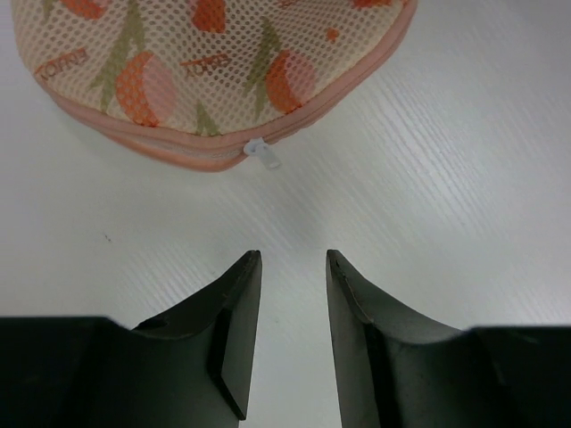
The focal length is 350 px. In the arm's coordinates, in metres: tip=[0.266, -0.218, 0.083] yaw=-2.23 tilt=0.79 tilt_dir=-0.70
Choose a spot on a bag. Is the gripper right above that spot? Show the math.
Bag: at (197, 84)
Where the gripper would land: (289, 236)
Error right in the image ≈ -0.040 m
Error up in the image ≈ 0.075 m
Image right, in the arm's axes = (cos(yaw), sin(yaw)) = (cos(-2.23), sin(-2.23)) = (-0.612, -0.790)
Image up, in the arm's axes = (-sin(yaw), cos(yaw)) = (0.790, -0.612)
Move = error right × image right + error up × image up = -0.040 × (-0.612, -0.790) + 0.075 × (0.790, -0.612) = (0.084, -0.014) m
Target = tip + move = (0.266, -0.218) + (0.084, -0.014) = (0.350, -0.232) m
Distance to move = √(0.084² + (-0.014)²) = 0.085 m
Lined up (within 0.02 m)? 0.085 ≥ 0.02, so no
